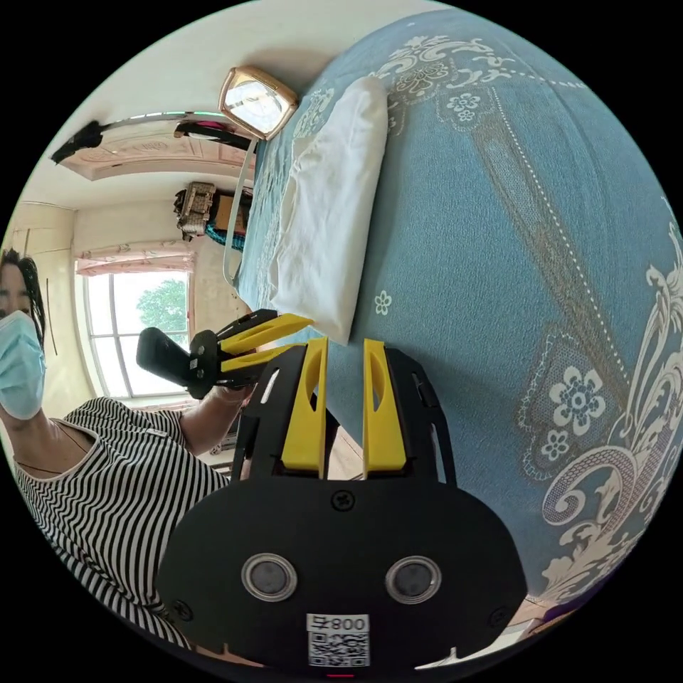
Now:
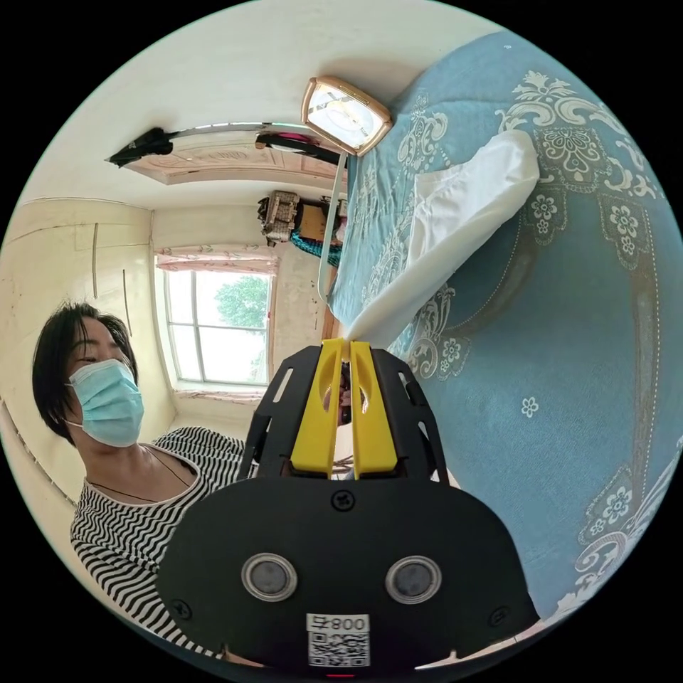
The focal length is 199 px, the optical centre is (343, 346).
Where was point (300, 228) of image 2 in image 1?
[216, 220]
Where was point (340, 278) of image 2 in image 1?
[244, 259]
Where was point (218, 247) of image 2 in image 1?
[136, 246]
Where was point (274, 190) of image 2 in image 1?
[191, 181]
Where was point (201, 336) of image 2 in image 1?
[122, 347]
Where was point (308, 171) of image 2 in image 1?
[225, 161]
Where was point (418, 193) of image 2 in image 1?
[294, 155]
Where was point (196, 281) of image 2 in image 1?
[113, 285]
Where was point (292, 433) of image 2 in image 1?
on the gripper
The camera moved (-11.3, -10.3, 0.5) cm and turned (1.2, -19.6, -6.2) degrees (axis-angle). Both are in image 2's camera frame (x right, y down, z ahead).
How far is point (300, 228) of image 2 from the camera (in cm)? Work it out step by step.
Match in image 1: (216, 220)
Lens distortion: too large to triangulate
Depth by eye ≈ 212.4 cm
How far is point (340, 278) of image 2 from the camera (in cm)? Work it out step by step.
Match in image 1: (244, 259)
Lens distortion: too large to triangulate
Depth by eye ≈ 100.6 cm
